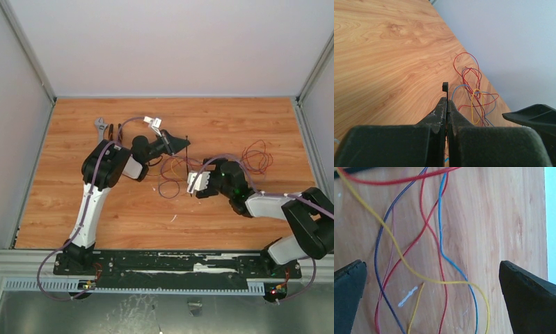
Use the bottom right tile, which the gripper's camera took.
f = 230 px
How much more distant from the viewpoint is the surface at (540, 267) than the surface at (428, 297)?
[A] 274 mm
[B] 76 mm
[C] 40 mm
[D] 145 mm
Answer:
[A]
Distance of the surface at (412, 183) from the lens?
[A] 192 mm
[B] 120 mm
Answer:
[A]
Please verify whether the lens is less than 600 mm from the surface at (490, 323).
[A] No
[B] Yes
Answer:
[B]
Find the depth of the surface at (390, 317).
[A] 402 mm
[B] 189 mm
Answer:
[B]
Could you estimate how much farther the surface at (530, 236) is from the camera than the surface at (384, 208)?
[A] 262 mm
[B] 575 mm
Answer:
[A]
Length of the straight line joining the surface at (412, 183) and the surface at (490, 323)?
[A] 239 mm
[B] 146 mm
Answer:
[A]
